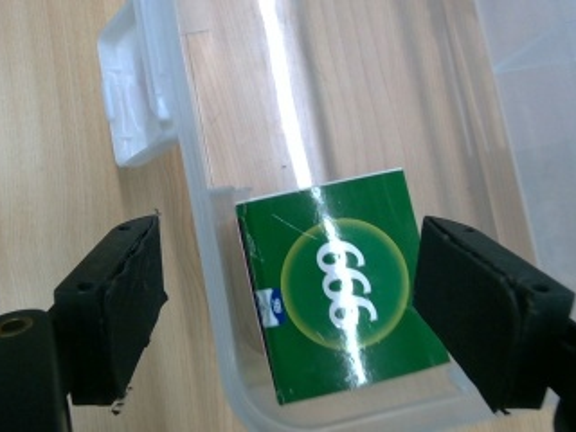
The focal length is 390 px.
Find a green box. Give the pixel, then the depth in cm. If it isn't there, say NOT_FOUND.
(341, 285), 16.6 centimeters
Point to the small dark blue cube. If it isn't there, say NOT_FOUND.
NOT_FOUND
